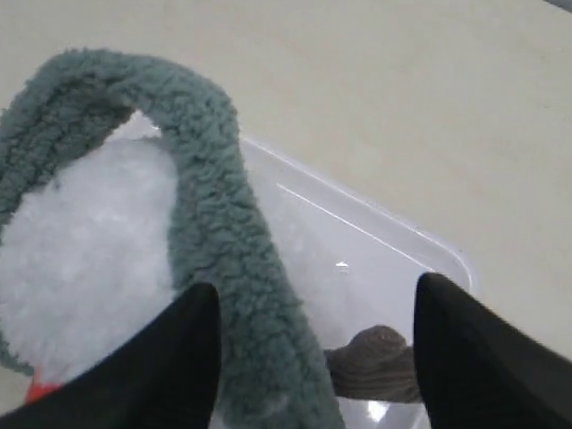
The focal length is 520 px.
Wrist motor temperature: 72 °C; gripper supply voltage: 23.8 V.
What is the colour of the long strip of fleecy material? The long strip of fleecy material is a greyish green.
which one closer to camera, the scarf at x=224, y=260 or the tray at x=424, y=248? the scarf
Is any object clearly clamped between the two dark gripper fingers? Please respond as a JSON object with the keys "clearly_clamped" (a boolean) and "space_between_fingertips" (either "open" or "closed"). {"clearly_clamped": false, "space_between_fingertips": "open"}
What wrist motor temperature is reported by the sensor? The reported wrist motor temperature is 72 °C.
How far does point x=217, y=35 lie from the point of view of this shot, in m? ~0.40 m
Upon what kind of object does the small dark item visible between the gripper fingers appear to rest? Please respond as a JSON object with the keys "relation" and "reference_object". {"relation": "on", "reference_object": "tray or shallow container"}
